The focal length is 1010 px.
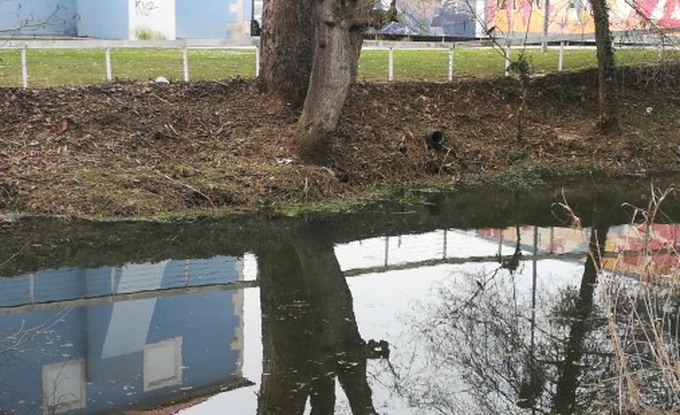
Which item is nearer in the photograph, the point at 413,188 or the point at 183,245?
the point at 183,245

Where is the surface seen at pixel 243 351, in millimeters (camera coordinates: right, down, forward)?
(-926, 1377, 9669)

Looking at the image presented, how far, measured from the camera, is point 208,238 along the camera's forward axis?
559 inches

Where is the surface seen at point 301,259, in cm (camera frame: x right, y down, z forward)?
(-51, 69, 1330)

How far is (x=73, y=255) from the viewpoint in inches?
516

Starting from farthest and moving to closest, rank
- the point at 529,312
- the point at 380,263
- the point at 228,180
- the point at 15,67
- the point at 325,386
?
the point at 15,67 → the point at 228,180 → the point at 380,263 → the point at 529,312 → the point at 325,386

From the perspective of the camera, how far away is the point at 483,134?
1983 centimetres

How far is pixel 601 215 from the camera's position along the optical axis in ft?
52.9

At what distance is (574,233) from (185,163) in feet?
20.5

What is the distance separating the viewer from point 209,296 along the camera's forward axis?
11558mm

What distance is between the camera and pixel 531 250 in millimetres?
14237

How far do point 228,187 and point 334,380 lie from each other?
7.37m

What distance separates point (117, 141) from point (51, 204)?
7.31 feet

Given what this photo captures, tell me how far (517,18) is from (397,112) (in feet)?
53.7

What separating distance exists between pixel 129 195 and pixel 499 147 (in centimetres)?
770

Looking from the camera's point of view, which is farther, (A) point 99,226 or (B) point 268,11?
(B) point 268,11

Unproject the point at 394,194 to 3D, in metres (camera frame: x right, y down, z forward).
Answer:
(0.94, -0.23, 17.19)

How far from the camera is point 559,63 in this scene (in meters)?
22.9

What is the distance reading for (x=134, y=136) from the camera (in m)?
16.7

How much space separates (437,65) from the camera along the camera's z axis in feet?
76.4

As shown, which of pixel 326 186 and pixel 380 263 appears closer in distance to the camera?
pixel 380 263

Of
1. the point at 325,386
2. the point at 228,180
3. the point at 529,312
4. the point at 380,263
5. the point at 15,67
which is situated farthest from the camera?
the point at 15,67

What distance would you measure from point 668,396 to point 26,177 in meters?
10.3
